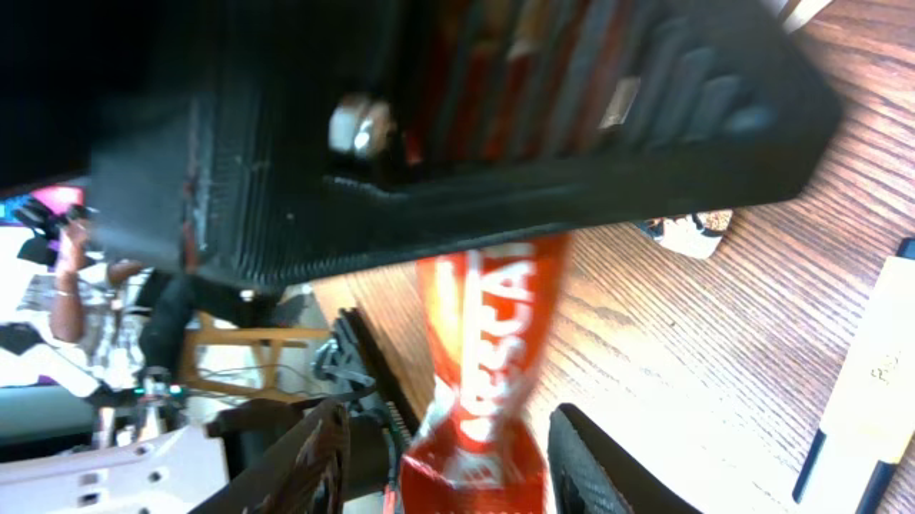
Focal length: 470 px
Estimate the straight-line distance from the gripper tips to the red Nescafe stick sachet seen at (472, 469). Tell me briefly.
Approximately 0.9 centimeters.
